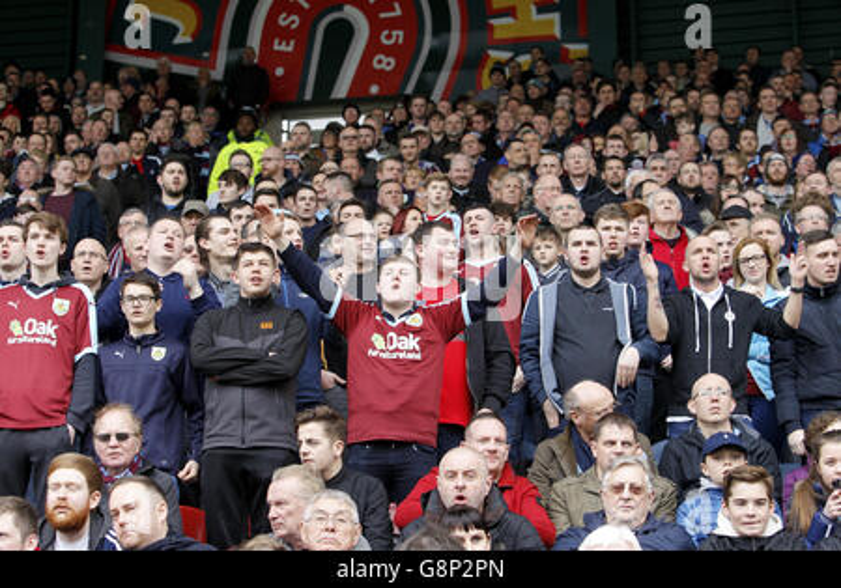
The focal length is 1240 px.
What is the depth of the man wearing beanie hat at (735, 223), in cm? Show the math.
Edge pixels: (728, 206), (748, 236)
Physical span ~ 25.1 cm
Apparent span = sqrt((748 - 728)**2 + (236 - 206)**2) = 36 px
Distance = focal length * physical span / apparent span = 1240 * 25.1 / 36 = 864.6 cm
